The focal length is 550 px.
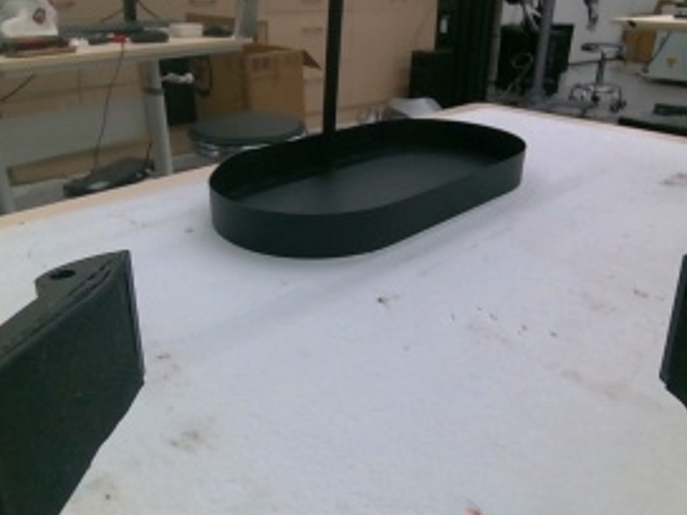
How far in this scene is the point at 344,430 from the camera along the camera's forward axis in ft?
0.663

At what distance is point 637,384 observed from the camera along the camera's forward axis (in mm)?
233

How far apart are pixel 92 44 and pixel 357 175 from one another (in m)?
1.326

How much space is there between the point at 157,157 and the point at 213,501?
200.0 centimetres

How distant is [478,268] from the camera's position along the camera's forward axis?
13.15 inches

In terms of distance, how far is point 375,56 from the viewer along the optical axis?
10.221 ft

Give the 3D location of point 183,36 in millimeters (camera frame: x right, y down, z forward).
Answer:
(-505, -697, 1698)

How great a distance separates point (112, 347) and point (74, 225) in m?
0.346

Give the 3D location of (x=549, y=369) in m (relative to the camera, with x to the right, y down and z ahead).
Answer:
(0.091, 0.049, 0.241)

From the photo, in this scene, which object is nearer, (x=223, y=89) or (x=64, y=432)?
(x=64, y=432)

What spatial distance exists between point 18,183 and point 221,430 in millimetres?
2043

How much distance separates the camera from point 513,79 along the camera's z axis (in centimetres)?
369.4

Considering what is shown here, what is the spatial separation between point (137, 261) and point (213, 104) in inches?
86.48

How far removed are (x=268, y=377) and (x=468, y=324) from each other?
10.6 centimetres

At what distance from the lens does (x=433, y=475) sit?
0.604ft

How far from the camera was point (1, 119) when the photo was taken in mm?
1802

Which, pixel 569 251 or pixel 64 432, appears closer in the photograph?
pixel 64 432

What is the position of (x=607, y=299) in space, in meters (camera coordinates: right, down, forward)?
(0.147, 0.023, 0.303)

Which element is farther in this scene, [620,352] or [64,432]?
[620,352]

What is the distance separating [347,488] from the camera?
0.178 m

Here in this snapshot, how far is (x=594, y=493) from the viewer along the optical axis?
179mm

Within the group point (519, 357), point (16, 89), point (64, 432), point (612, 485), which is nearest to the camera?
point (64, 432)

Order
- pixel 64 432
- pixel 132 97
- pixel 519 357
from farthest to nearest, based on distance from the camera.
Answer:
pixel 132 97 → pixel 519 357 → pixel 64 432
